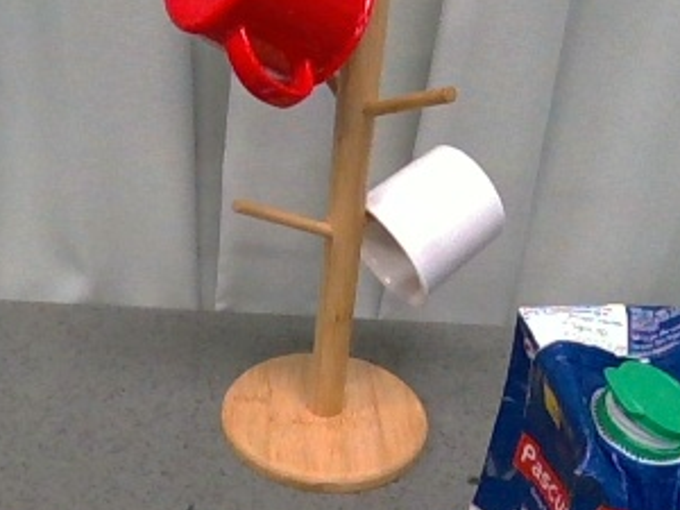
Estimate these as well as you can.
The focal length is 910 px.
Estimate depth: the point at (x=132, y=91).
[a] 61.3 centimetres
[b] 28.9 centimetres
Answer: a
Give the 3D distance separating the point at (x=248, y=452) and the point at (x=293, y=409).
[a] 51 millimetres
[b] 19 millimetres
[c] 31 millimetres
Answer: a
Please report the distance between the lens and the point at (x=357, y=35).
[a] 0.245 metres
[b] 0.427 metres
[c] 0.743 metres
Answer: b
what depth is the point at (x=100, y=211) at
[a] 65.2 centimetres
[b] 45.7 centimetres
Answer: a
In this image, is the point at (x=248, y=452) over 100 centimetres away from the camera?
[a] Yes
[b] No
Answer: b
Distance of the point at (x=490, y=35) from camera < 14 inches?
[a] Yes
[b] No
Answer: b
